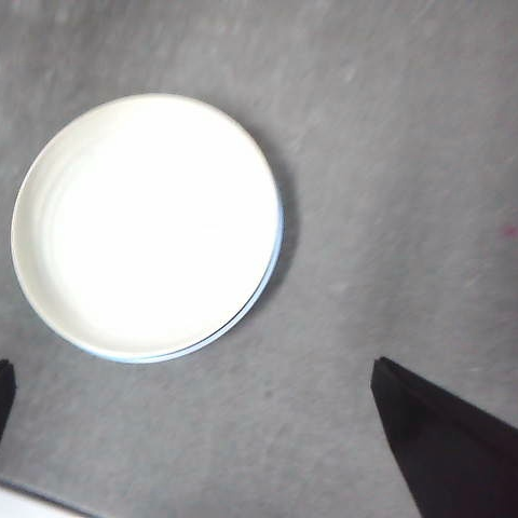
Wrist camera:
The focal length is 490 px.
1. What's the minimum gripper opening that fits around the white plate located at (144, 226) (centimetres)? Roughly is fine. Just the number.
21
